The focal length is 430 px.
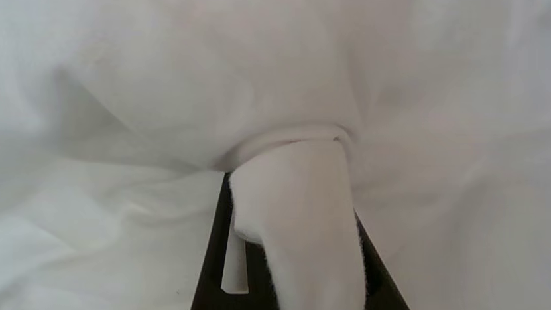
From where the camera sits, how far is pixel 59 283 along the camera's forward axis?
0.172 m

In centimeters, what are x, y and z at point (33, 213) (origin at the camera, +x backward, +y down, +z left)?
(-18.3, 2.6, 10.8)

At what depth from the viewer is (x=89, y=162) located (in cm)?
18.3

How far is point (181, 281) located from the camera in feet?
0.556

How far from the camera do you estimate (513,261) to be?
0.211m

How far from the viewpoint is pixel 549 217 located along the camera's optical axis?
0.717 ft

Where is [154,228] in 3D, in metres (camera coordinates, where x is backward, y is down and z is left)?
(-0.174, 0.031, 0.051)

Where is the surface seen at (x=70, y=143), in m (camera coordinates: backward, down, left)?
(-0.176, -0.005, 0.086)

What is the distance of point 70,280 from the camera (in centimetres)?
17.3

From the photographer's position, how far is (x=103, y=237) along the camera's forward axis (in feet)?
0.590

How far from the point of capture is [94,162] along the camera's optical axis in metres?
0.182

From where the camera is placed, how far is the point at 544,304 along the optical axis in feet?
0.669
